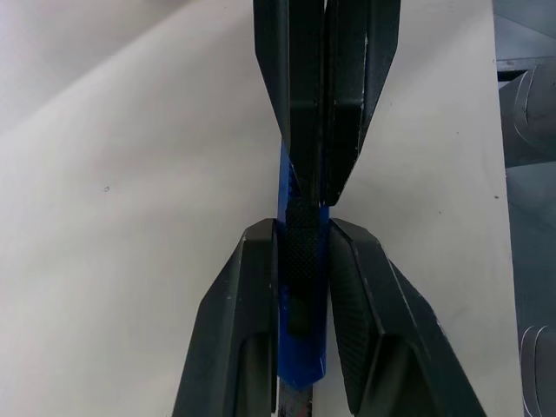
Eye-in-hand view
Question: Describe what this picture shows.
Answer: Black gripper fingers are closed around a narrow blue and black object above a pale, lightly marked surface.

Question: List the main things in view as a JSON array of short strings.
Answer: ["black gripper fingers", "narrow blue and black object", "pale surface", "grey area at the right edge"]

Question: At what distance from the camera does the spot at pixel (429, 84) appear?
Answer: 12.3 cm.

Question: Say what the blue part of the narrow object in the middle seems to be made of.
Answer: Probably plastic

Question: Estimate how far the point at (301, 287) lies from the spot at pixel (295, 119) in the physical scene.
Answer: 4.2 cm.

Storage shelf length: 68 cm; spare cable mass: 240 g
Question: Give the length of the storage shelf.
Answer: 68 cm

